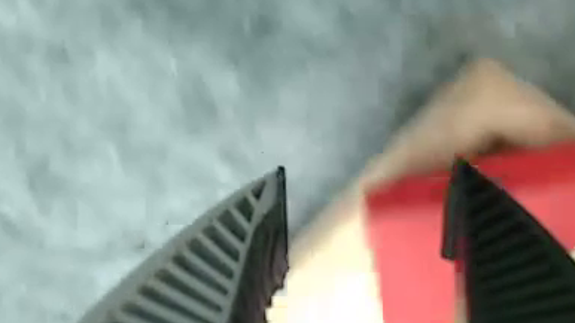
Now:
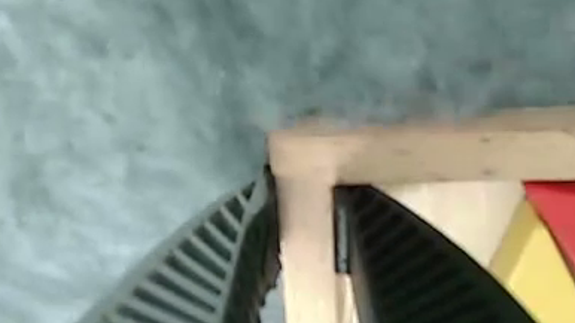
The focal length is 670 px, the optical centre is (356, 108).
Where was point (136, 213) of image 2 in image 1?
[133, 176]
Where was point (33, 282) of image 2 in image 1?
[68, 246]
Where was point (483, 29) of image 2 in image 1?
out of view
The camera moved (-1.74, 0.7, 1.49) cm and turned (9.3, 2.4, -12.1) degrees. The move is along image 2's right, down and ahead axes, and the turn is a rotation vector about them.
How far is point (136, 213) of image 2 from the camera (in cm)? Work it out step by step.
In image 1: (133, 176)
Lens distortion: small
With the camera's turn undone = (133, 176) rotated by (-9.3, -2.4, 12.1) degrees = (74, 236)
Disparity in x = 74 − 136 = -62 px
Pixels from centre = 74 − 356 = -282 px
Depth = (focal length × move right − pixels from centre × move ahead) ÷ disparity = (670 × (-1.74) − (-282) × 1.49) ÷ (-62) = (-1165.8 − (-420.18)) ÷ (-62) = -745.62 ÷ (-62) = 12.0 cm
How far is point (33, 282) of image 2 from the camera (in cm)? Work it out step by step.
In image 1: (68, 246)
Lens distortion: small
With the camera's turn undone = (68, 246) rotated by (-9.3, -2.4, 12.1) degrees = (-14, 296)
Disparity in x = -14 − 33 = -47 px
Pixels from centre = -14 − 356 = -370 px
Depth = (focal length × move right − pixels from centre × move ahead) ÷ disparity = (670 × (-1.74) − (-370) × 1.49) ÷ (-47) = (-1165.8 − (-551.3)) ÷ (-47) = -614.5 ÷ (-47) = 13.1 cm
